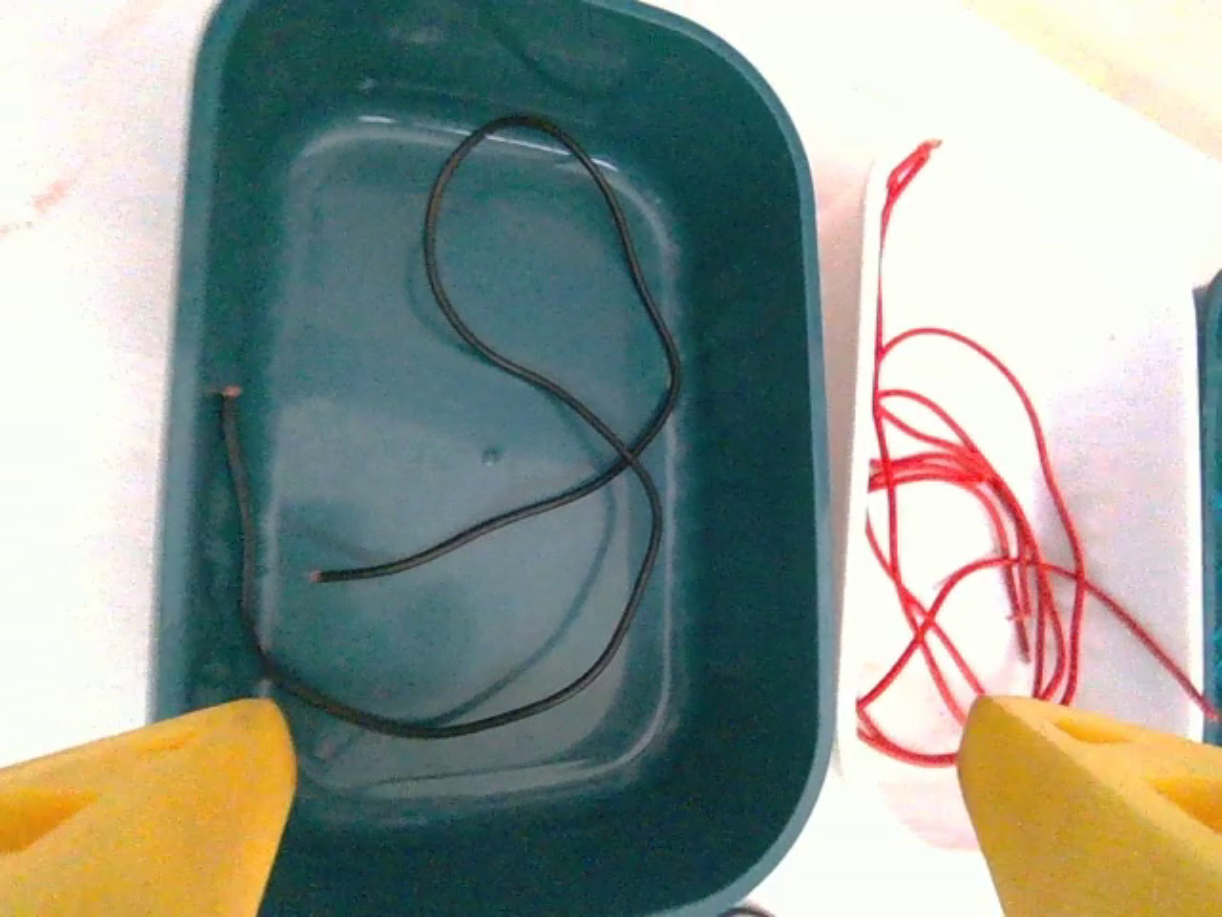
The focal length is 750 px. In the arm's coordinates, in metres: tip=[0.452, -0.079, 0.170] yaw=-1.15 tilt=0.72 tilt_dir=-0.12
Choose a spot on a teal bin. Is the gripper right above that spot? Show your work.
Teal bin: at (646, 797)
Spot straight below the gripper: (424, 644)
Error right in the image ≈ 0.066 m
Error up in the image ≈ -0.047 m
Image right, in the arm's axes = (cos(yaw), sin(yaw)) = (cos(-1.15), sin(-1.15)) = (0.408, -0.913)
Image up, in the arm's axes = (-sin(yaw), cos(yaw)) = (0.913, 0.408)
Move = error right × image right + error up × image up = 0.066 × (0.408, -0.913) + (-0.047) × (0.913, 0.408) = (-0.016, -0.079) m
New position = tip + move = (0.452, -0.079) + (-0.016, -0.079) = (0.436, -0.158) m
Distance to move = √((-0.016)² + (-0.079)²) = 0.081 m
Lined up (within 0.02 m)? 0.081 ≥ 0.02, so no
